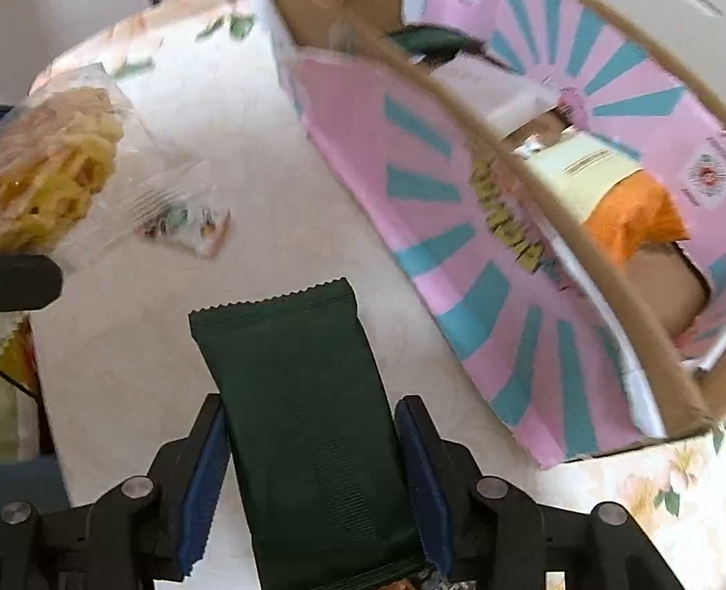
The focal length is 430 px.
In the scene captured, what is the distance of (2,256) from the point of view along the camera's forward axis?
90 millimetres

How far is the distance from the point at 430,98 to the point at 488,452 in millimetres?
142

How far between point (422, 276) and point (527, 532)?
0.126 metres

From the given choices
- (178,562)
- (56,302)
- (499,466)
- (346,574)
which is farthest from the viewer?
(56,302)

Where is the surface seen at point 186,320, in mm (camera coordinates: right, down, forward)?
(-86, 13, 194)

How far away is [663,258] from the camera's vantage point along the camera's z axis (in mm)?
209

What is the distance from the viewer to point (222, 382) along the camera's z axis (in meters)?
0.122

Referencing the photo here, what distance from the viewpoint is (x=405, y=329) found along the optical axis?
19.6 centimetres

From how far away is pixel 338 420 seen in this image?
0.122 meters

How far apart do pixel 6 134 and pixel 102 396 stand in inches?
5.12

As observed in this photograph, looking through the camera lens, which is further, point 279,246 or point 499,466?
point 279,246

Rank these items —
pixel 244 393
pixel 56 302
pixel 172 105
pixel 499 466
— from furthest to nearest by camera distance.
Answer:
pixel 172 105, pixel 56 302, pixel 499 466, pixel 244 393

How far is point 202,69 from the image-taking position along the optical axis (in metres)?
0.295

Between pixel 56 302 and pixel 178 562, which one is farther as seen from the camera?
pixel 56 302

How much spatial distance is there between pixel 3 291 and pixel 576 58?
30.5cm

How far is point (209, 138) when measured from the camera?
0.254m

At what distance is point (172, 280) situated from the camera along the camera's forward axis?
0.670 feet

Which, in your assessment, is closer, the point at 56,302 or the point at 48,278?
the point at 48,278

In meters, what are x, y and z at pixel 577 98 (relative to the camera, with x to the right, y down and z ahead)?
(0.141, -0.123, 0.225)

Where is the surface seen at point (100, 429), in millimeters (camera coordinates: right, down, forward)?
(-122, 64, 165)

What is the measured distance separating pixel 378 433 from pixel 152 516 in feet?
0.223

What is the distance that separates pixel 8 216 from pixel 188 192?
0.487 feet

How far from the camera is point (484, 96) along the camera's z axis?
22.3 cm
